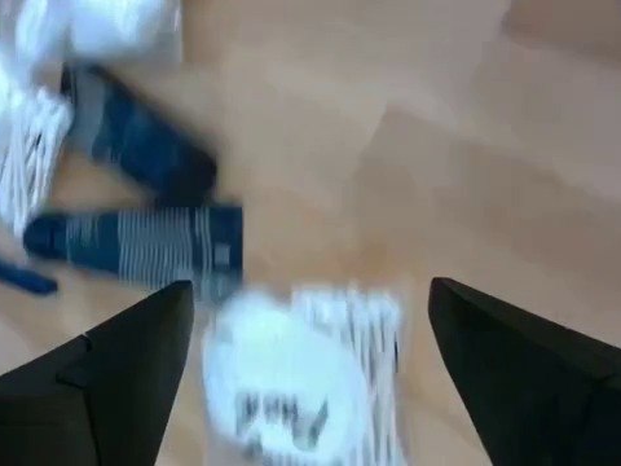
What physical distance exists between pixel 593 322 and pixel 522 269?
0.03 meters

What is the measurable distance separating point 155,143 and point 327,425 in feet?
0.39

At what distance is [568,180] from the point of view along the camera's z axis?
127 mm

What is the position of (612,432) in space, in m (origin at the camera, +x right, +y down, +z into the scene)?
(0.043, 0.029, 0.063)

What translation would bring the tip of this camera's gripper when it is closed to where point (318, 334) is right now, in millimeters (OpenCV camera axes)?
(0, 16, 35)

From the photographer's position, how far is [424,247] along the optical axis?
0.479ft

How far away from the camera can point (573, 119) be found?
0.12m

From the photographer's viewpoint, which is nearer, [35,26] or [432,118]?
[432,118]

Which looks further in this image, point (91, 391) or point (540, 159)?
point (540, 159)

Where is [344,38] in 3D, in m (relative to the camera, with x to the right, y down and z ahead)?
(0.011, -0.066, 0.144)

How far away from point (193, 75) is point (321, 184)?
7.0 centimetres

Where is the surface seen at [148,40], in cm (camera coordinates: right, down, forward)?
(-6.0, -7.1, 15.2)

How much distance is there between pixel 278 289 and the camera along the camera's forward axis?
0.17 m

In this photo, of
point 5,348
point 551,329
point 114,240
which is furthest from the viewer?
point 5,348

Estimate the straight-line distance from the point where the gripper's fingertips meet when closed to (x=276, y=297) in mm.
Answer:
50

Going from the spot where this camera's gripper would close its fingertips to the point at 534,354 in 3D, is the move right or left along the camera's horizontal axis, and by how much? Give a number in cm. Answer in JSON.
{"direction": "right", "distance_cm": 3.7}

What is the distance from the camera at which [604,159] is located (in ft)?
0.40

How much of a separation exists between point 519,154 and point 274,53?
90 millimetres

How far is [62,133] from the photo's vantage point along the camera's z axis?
0.596 ft

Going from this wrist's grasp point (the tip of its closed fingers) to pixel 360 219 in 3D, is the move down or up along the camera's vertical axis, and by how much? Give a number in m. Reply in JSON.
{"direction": "up", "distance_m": 0.023}

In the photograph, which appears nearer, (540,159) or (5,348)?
(540,159)

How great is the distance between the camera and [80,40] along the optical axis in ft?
0.52

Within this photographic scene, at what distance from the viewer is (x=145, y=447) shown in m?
0.08

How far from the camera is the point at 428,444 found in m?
0.16

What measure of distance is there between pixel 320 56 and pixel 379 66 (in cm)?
2.2

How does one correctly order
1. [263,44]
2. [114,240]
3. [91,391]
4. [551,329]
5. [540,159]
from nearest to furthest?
1. [91,391]
2. [551,329]
3. [540,159]
4. [263,44]
5. [114,240]

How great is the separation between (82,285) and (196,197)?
9.9cm
